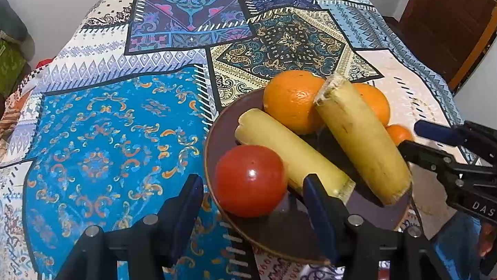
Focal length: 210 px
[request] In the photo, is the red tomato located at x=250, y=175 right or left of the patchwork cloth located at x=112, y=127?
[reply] right
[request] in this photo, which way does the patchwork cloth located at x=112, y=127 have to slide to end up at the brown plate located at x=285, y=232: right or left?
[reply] right
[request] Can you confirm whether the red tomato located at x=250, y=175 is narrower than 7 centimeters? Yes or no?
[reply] Yes.
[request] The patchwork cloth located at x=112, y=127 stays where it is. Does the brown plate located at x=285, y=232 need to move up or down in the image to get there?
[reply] up
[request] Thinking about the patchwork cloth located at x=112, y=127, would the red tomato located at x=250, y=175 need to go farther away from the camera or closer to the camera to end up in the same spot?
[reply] farther
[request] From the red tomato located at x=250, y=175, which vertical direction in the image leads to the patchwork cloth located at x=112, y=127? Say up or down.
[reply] up
